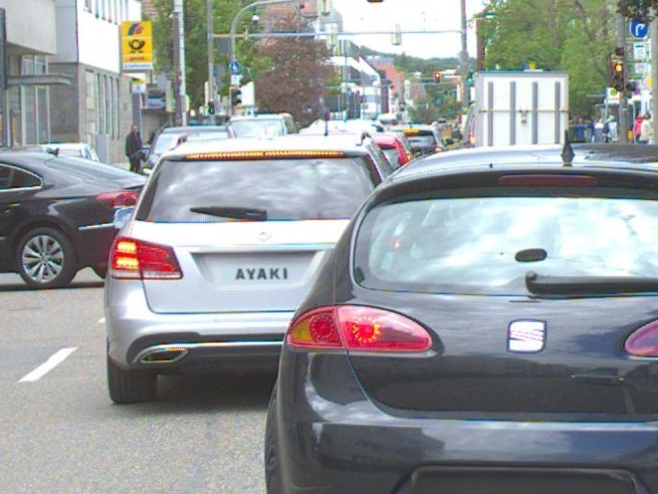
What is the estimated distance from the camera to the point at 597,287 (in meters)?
10.1

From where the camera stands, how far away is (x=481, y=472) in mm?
9447

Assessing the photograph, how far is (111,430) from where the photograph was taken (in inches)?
701

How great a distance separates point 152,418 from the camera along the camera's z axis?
18384mm

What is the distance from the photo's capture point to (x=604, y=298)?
9523mm

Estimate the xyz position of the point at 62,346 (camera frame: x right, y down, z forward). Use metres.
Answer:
(-2.00, 0.74, 25.74)

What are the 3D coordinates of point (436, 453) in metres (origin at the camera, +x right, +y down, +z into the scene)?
(0.30, 0.57, 9.43)

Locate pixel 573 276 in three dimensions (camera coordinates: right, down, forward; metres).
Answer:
(0.73, 0.09, 10.09)

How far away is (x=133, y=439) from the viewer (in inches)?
677

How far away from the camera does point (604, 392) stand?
30.9ft

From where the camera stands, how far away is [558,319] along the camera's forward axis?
9.51m

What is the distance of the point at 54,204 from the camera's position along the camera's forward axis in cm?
3471
